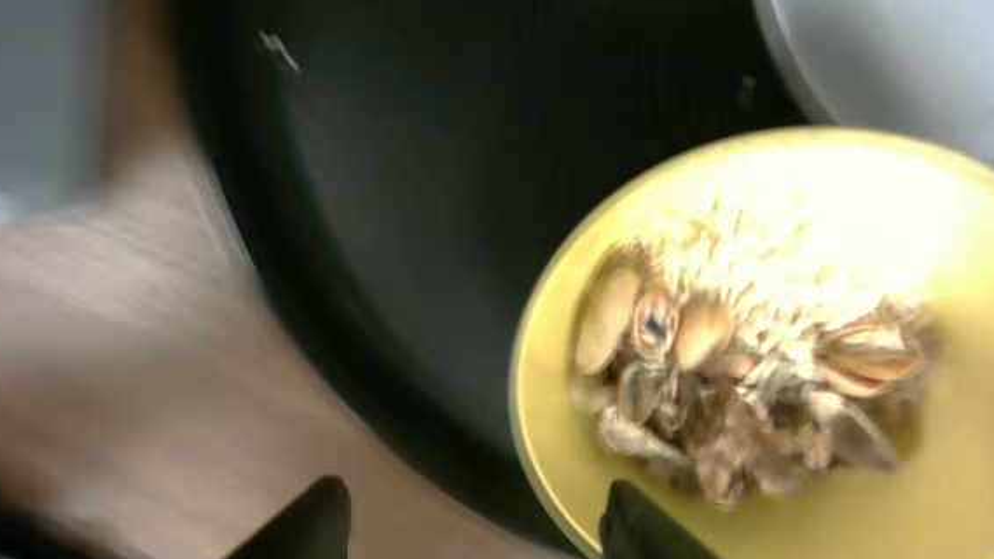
How far forward, along the gripper's axis, is the yellow bowl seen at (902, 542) from the tips of the jaws, in centimeters? Round it.
3 cm
Up or down from the gripper's aim in the wrist cam: how far to the yellow bowl, in centimeters? Round it.
Down: 4 cm
Where does the yellow bowl sit laterally compared with the fingertips, in centimeters? Round it.
Right: 10 cm
